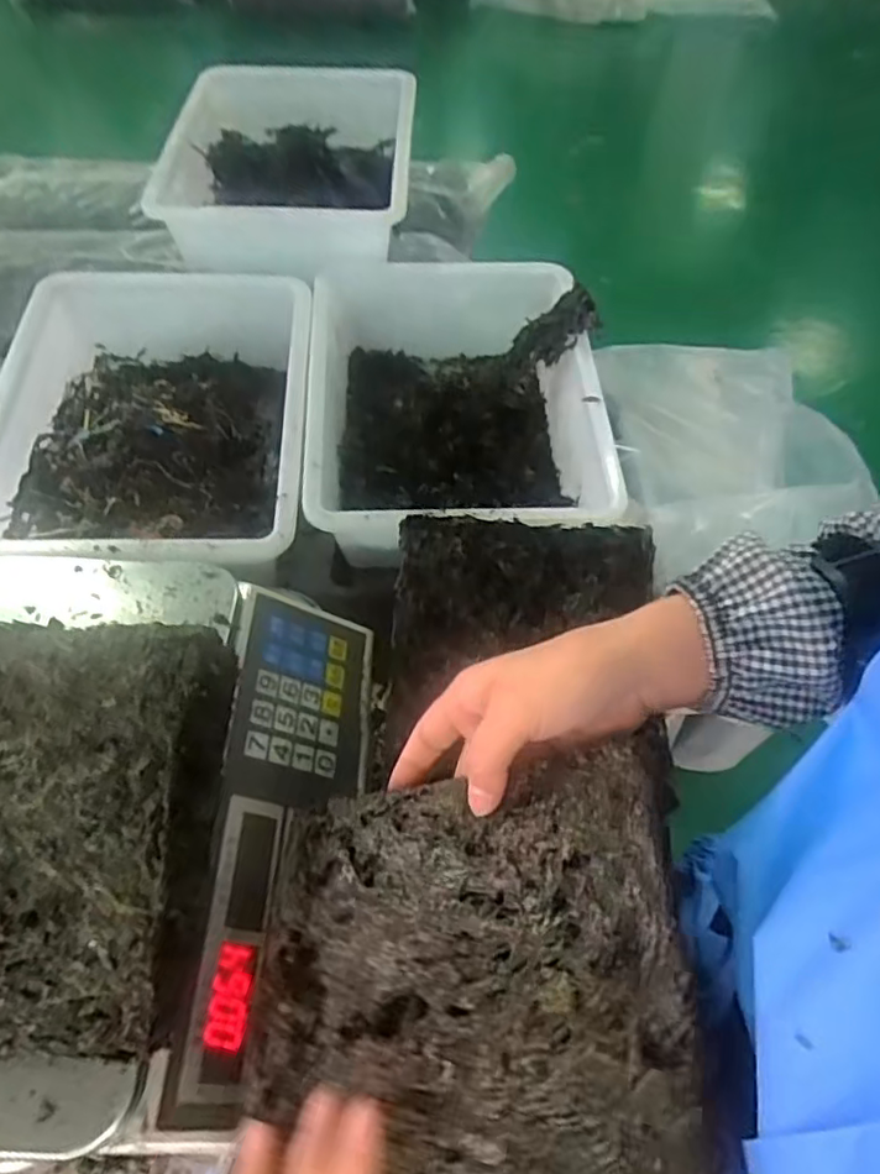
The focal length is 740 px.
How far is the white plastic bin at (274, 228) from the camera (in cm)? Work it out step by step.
Endpoints: (144, 188), (408, 187)
Physical size ≈ 32.9 cm
Apparent size = √((408 − 144)² + (188 − 187)²) = 264 px
Depth = focal length × physical size ÷ apparent size = 740 × 32.9 ÷ 264 = 92.2 cm
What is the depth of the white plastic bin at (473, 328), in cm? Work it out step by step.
Endpoints: (301, 483), (625, 485)
Physical size ≈ 33.2 cm
Apparent size = √((625 − 301)² + (485 − 483)²) = 324 px
Depth = focal length × physical size ÷ apparent size = 740 × 33.2 ÷ 324 = 75.8 cm
